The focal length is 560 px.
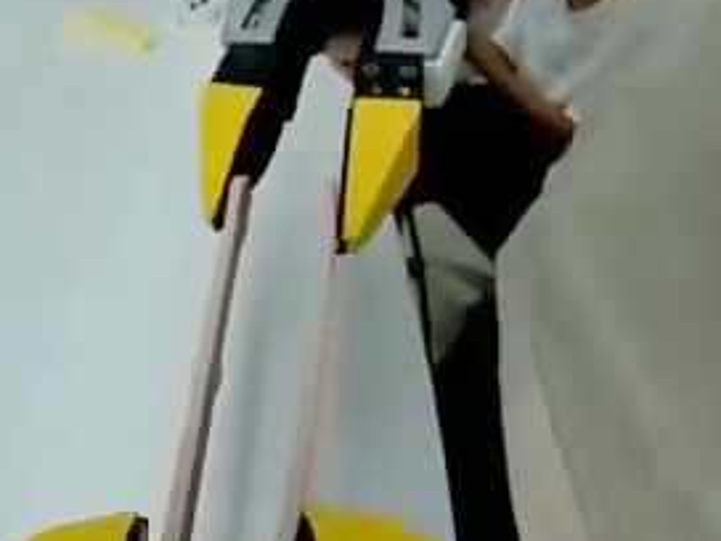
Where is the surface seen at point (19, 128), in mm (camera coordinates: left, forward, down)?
(247, 350, -107)

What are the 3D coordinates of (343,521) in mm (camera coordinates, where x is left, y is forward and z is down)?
(1, 102, 48)

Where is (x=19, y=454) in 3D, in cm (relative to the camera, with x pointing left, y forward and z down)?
(12.3, 17.4, 7.2)

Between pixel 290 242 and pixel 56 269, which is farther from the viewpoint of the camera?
pixel 290 242

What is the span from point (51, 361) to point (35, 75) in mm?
346

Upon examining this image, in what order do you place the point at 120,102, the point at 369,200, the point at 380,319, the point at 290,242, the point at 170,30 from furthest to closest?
the point at 170,30
the point at 120,102
the point at 290,242
the point at 380,319
the point at 369,200

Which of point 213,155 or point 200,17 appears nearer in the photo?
point 213,155

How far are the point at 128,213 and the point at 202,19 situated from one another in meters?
0.43

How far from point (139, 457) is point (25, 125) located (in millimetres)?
294

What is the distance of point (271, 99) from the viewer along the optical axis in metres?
0.18

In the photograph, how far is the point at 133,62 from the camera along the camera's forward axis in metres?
0.50

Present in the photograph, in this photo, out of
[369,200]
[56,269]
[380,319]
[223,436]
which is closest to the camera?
[369,200]

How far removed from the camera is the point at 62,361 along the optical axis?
21.4cm

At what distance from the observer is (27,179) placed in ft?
1.00

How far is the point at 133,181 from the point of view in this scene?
33.5cm

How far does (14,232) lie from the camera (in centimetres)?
26.5

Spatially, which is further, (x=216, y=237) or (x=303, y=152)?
(x=303, y=152)

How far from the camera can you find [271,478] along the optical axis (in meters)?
0.21

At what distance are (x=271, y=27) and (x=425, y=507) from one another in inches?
7.67

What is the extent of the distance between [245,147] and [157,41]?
49.1 cm

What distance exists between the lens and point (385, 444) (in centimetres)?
23.7

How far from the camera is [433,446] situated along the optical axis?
0.797 feet

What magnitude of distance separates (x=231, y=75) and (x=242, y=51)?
1.2cm
